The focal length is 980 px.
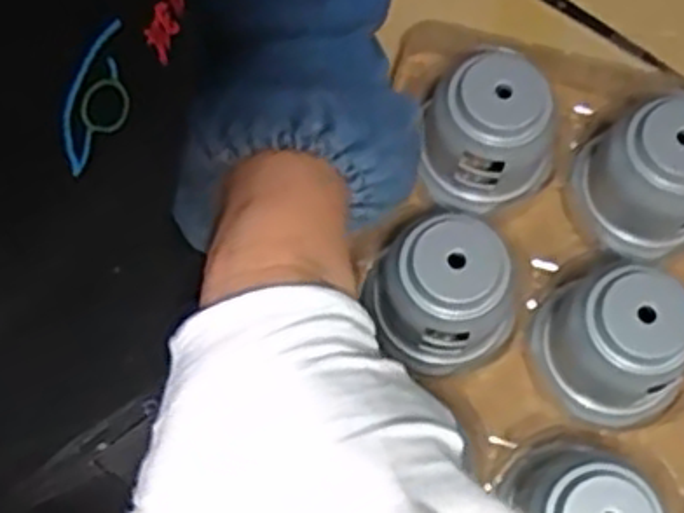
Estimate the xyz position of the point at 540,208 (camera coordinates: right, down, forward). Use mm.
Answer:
(125, -30, 614)

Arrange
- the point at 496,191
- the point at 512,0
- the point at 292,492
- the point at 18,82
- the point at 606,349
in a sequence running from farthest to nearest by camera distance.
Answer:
the point at 512,0 > the point at 496,191 > the point at 606,349 > the point at 292,492 > the point at 18,82

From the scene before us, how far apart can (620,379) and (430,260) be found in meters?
0.118

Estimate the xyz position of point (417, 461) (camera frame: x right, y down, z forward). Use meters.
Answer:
(0.021, 0.057, 0.273)

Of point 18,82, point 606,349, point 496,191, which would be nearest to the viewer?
point 18,82

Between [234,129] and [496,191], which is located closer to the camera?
[234,129]

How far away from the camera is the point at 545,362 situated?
568 mm

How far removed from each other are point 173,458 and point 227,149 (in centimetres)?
10.7

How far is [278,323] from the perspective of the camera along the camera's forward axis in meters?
0.291

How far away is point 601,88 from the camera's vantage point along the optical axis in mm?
642

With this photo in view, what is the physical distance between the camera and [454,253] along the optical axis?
52.0 centimetres

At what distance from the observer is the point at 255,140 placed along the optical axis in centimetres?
33.2

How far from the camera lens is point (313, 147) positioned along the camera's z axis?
33.4cm

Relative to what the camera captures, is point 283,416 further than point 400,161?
No

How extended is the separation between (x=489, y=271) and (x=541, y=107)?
0.105 meters

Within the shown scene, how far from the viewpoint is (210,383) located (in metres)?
0.292

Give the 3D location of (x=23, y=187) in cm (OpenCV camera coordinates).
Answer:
(-8.3, -1.8, 25.6)

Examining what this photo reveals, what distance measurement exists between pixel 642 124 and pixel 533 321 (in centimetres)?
12.8

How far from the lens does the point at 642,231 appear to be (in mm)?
588

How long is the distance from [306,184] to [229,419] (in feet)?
0.288

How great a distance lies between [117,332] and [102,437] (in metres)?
0.080

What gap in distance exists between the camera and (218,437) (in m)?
0.285

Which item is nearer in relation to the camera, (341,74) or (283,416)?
(283,416)
